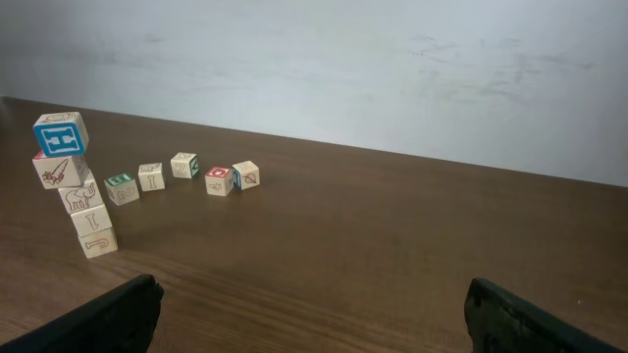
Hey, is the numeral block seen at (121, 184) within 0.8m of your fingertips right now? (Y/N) Y.
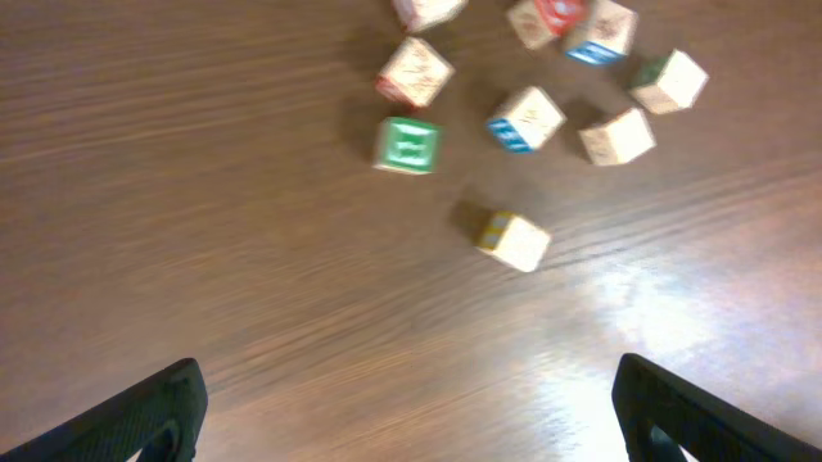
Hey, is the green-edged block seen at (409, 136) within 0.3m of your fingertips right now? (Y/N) Y.
